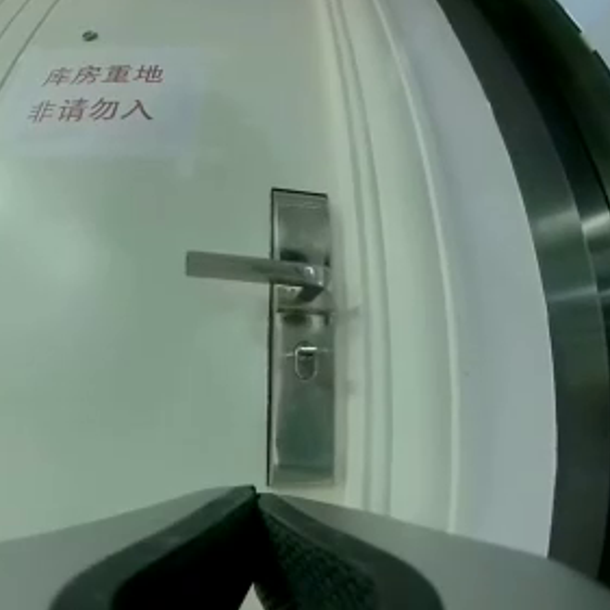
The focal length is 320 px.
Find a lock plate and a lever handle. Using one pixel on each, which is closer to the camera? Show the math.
Lock plate: at (302, 331), depth ≈ 34.4 cm
Lever handle: at (252, 272), depth ≈ 29.1 cm
Depths: 29.1 < 34.4
Closer to the camera: lever handle
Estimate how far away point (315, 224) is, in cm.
37.4
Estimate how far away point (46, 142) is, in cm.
34.9
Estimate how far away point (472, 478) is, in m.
0.288
